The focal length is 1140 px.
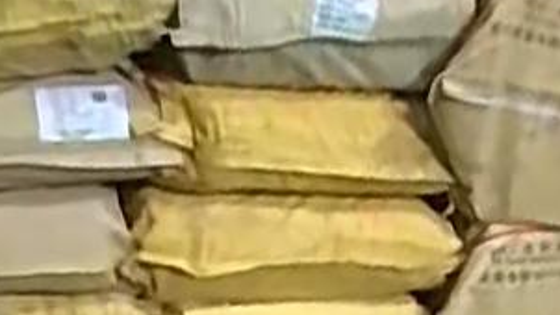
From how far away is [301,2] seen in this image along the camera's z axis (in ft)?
4.569

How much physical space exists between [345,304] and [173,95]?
0.349 m

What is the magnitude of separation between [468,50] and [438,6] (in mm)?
146

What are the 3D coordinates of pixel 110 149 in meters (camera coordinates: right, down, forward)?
(-0.197, -0.010, 1.328)

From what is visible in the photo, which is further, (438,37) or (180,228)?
(438,37)

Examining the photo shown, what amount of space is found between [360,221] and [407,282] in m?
0.118

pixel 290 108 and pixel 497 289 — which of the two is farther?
pixel 497 289

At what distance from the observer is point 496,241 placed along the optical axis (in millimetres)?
1465

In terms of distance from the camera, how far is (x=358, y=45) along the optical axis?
1.416 m

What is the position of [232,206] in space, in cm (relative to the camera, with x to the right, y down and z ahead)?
(-5.8, 6.0, 139.2)

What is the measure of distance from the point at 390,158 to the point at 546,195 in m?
0.215

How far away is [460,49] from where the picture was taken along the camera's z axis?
1.324 m

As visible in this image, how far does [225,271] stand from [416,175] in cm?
28.5

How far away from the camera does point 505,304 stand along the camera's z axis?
4.866ft

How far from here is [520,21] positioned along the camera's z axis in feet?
4.300

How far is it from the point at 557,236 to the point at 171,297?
1.664 feet

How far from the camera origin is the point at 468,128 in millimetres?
1376

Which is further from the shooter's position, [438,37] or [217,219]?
[438,37]

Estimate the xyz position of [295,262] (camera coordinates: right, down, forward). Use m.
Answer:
(0.020, 0.130, 1.413)

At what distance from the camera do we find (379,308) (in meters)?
1.466

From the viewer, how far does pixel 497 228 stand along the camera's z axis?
4.797 feet
